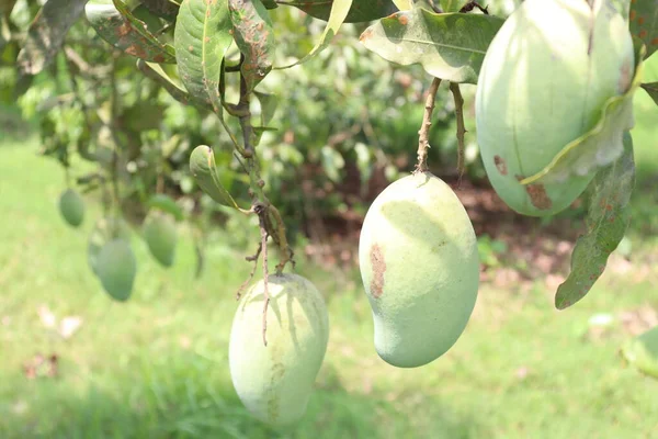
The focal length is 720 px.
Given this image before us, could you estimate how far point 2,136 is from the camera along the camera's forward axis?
19.1 ft

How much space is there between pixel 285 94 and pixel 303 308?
2.13 metres

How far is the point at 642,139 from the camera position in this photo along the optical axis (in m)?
4.85

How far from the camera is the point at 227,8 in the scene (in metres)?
0.47

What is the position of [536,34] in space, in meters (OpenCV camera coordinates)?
(0.10, -0.09, 0.35)

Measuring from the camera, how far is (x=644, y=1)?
1.33ft

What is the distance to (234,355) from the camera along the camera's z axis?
0.60m

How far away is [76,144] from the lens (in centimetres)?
136

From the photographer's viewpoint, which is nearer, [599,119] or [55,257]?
[599,119]

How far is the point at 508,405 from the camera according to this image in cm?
213

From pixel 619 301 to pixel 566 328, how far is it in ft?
1.10

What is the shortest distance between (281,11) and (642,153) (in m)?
3.27

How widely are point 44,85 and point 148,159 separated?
292 centimetres

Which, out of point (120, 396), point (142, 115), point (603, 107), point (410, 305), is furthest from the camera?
point (120, 396)

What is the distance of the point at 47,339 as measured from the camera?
2.55 metres

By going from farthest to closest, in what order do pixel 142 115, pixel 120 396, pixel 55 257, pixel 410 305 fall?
1. pixel 55 257
2. pixel 120 396
3. pixel 142 115
4. pixel 410 305

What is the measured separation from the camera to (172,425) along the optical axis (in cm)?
190

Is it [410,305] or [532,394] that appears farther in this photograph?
[532,394]

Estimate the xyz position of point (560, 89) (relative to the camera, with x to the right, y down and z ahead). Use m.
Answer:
(0.11, -0.06, 0.34)

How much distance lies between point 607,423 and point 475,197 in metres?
2.23

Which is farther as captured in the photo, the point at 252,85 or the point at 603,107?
the point at 252,85

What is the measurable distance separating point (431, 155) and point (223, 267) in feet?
5.68

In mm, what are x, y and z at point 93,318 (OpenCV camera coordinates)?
(-886, 374, 2721)
